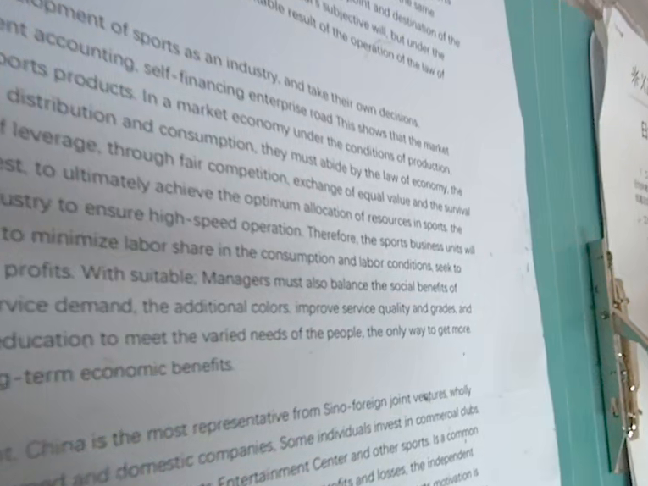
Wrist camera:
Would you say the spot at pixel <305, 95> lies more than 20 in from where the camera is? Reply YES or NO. NO
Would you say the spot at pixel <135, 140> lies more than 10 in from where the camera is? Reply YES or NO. NO
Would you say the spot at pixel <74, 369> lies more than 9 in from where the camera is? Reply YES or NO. NO
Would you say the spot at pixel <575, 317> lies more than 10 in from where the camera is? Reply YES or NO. NO
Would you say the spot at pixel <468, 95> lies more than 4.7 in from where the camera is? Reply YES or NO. YES
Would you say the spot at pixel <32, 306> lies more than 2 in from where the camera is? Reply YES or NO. YES
